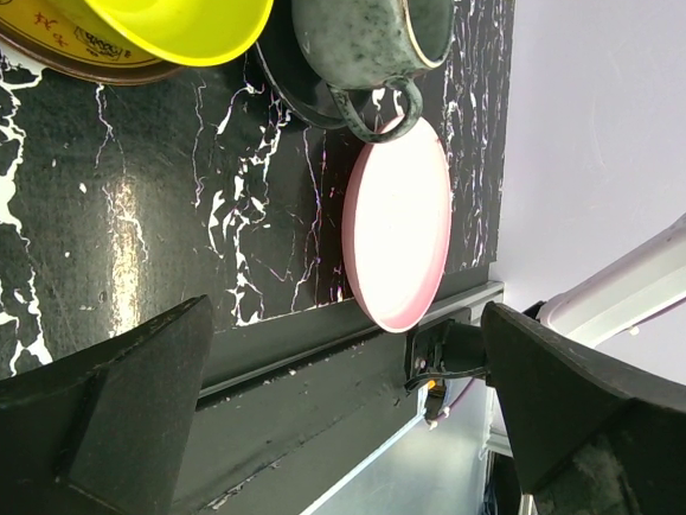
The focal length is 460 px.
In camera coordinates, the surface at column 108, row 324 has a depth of 9 in.
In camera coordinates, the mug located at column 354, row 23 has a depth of 10 in.
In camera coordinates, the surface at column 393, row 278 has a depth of 18 in.
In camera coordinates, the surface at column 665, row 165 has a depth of 27 in.
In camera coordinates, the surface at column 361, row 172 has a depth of 14 in.
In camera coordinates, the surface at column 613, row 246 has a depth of 29 in.
